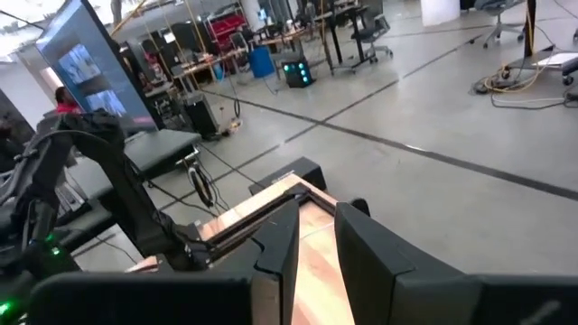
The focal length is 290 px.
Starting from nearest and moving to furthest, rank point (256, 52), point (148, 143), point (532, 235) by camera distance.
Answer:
point (148, 143) < point (532, 235) < point (256, 52)

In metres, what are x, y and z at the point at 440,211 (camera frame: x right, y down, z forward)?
(0.935, 0.299, 1.799)

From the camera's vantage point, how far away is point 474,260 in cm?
145.5

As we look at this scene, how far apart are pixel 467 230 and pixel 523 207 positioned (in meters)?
0.350

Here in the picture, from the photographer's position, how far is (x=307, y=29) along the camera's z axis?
16.162 ft

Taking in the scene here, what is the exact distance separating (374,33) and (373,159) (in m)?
3.281

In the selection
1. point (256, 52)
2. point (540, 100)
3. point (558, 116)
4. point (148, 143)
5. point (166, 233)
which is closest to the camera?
point (166, 233)

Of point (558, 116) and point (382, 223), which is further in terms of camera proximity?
point (558, 116)

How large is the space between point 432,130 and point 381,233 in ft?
9.392

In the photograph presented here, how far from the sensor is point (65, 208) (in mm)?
1093

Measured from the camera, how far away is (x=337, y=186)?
2.357m

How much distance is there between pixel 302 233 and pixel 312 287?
161 millimetres

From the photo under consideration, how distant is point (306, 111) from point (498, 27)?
2.785m

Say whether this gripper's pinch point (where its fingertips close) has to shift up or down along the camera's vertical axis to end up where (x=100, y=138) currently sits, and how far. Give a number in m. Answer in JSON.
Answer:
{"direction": "up", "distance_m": 0.063}

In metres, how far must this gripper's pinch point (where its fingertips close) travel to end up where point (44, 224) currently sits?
0.398

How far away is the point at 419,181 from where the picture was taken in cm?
210.0

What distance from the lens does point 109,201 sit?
101.4 cm

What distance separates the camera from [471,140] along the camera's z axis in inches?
91.43

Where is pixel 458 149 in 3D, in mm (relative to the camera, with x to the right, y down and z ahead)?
(1324, -108, 2275)

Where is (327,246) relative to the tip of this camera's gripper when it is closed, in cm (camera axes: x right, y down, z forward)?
(7.6, 16.9, 54.7)

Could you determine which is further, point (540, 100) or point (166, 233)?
point (540, 100)

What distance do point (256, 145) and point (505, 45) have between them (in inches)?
139.07

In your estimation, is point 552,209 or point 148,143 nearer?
point 148,143

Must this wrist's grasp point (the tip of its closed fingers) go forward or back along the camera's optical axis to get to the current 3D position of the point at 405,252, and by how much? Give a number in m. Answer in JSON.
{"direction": "back", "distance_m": 0.041}

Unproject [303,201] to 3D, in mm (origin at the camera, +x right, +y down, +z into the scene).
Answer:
(42, 108, 820)

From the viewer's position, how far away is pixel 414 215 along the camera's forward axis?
183.7 centimetres

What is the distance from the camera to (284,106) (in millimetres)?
4532
